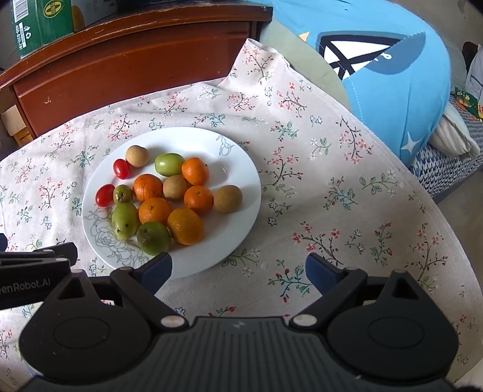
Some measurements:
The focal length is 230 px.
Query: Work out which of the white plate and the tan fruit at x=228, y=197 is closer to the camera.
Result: tan fruit
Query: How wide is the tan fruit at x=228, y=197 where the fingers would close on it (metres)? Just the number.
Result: 0.028
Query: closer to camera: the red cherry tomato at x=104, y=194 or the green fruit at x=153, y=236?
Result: green fruit
